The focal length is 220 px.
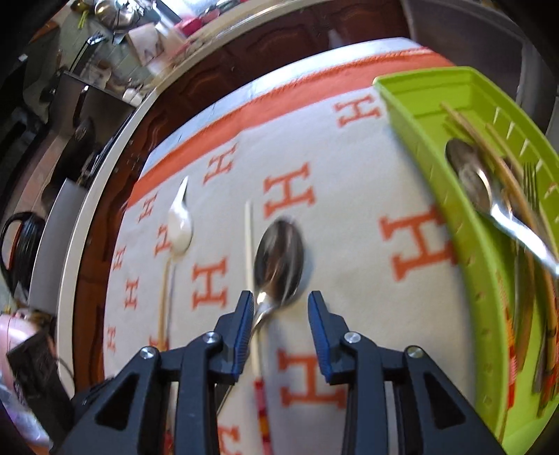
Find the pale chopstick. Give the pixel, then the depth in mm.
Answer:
(249,238), 182 mm

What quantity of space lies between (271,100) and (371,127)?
16.7 centimetres

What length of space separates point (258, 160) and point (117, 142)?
1.931ft

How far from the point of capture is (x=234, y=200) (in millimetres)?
209

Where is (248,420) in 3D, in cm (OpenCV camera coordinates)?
(-2.4, 13.7, 12.0)

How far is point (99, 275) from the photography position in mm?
388

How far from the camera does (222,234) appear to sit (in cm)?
20.0

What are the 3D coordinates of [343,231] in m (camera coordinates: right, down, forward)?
(0.044, -0.007, 0.145)

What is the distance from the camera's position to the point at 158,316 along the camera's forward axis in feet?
0.669

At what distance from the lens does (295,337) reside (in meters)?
0.133

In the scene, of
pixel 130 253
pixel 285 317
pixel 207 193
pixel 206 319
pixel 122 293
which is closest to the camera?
pixel 285 317

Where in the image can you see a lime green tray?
[412, 116]

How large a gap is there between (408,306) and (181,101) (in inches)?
41.43

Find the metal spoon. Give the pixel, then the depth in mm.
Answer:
(280, 256), 140 mm

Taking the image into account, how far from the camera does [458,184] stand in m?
0.074

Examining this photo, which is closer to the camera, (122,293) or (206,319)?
(206,319)

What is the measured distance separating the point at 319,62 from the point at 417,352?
0.400m

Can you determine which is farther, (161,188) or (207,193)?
(161,188)

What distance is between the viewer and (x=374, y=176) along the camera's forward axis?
148mm

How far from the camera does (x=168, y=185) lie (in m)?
0.305
